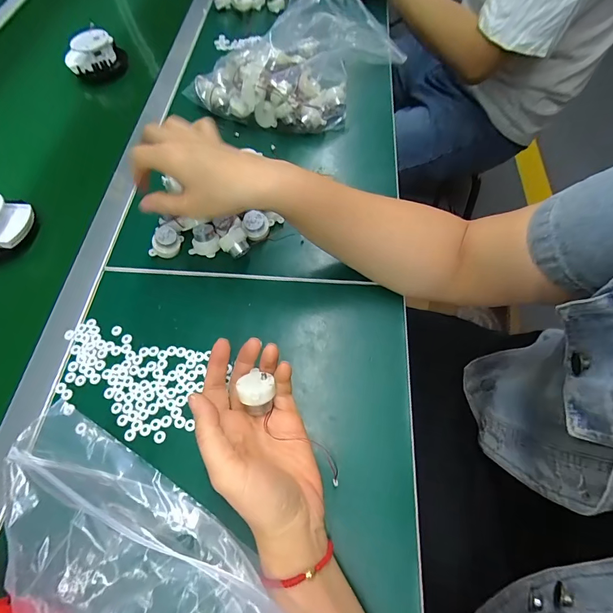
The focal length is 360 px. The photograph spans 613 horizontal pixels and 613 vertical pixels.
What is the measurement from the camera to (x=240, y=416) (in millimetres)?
290

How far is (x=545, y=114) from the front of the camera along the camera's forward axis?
2.583 feet

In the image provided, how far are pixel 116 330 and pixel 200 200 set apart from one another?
0.176 metres

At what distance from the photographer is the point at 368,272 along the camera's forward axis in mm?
379

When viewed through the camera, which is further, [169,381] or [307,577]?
[169,381]

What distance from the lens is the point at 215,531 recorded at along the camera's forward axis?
238 mm

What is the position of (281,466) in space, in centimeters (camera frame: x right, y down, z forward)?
(-2.0, 12.2, 26.8)

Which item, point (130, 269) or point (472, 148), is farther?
point (472, 148)

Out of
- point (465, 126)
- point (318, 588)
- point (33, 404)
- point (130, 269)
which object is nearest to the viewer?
point (318, 588)

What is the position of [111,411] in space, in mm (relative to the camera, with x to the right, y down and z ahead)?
(-189, 102, 331)

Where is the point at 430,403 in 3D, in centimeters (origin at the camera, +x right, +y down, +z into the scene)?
(16.0, 12.7, 47.8)

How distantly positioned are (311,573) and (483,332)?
41.0cm

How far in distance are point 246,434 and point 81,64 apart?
2.235 ft

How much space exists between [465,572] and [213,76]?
703mm

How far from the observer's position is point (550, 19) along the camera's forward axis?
58.4cm

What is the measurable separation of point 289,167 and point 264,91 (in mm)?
239

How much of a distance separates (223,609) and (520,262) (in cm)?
33.7

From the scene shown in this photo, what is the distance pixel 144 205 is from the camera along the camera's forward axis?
0.343 meters

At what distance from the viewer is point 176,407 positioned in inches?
13.20

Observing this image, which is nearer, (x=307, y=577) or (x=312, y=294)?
(x=307, y=577)

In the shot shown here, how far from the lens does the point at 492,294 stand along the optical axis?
1.172 feet

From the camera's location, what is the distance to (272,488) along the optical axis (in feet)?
0.775

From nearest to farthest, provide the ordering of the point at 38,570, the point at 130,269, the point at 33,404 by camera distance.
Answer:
the point at 38,570 → the point at 33,404 → the point at 130,269
